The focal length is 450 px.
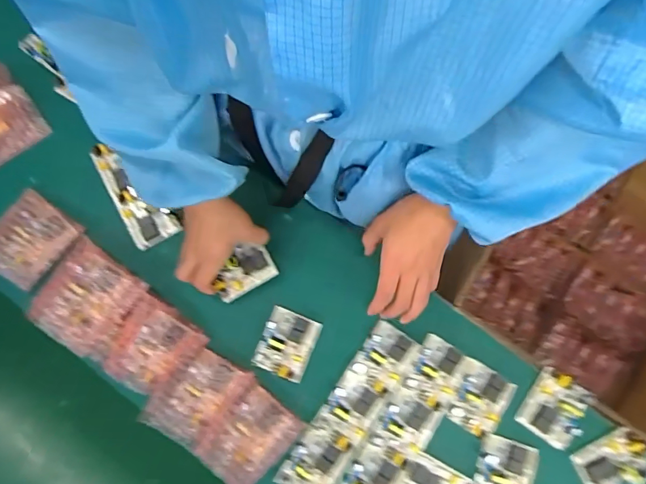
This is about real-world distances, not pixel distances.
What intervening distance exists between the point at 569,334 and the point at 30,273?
887mm

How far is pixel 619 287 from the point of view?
0.84 metres

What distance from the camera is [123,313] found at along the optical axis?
571 millimetres

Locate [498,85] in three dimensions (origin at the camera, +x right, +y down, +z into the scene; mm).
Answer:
(112, -100, 288)

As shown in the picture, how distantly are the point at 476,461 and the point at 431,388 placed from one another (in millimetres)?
111

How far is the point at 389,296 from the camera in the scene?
51.7 cm

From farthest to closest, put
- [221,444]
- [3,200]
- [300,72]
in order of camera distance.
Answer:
[3,200] > [221,444] > [300,72]

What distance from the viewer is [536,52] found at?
0.26 meters

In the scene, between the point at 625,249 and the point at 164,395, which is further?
the point at 625,249

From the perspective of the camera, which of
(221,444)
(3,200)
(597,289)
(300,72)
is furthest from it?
(597,289)

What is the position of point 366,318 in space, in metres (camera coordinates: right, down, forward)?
(0.062, 0.109, 0.645)

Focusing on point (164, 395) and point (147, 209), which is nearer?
point (164, 395)

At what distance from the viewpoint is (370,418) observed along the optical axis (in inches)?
22.55

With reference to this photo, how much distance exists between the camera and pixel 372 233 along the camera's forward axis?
534 mm

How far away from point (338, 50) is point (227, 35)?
0.12m

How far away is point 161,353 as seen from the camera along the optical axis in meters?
0.57

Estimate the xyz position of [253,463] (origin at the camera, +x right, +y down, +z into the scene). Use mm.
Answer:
(-86, 274, 554)

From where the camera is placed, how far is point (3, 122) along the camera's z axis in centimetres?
67.5

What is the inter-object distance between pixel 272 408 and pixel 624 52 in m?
0.50

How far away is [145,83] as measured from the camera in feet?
1.45

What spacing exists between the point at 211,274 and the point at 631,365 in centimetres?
74.8

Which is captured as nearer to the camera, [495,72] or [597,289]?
[495,72]

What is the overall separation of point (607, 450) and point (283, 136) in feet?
1.83
